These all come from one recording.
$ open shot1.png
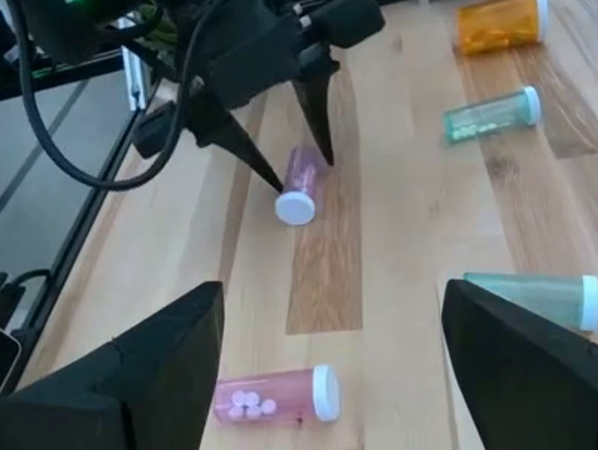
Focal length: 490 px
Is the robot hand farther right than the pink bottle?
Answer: Yes
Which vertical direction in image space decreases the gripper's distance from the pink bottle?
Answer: Down
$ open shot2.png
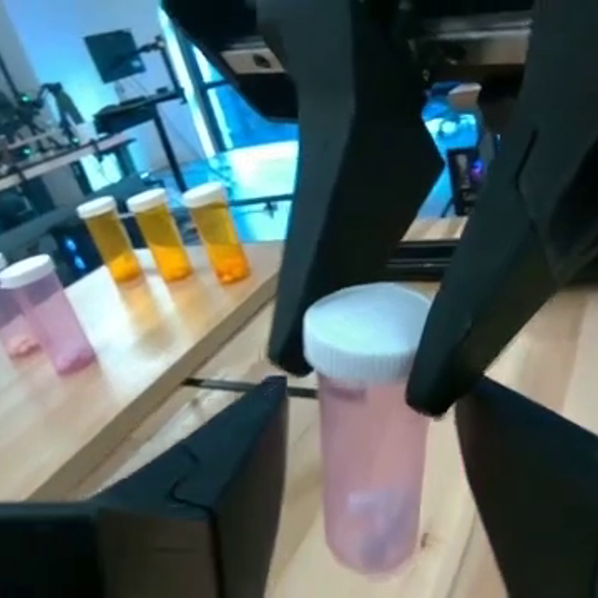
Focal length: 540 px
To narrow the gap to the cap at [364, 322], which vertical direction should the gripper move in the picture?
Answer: Up
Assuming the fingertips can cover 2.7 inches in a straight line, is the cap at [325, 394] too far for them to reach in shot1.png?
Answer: Yes
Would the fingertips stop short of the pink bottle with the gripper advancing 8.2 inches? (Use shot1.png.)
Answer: No
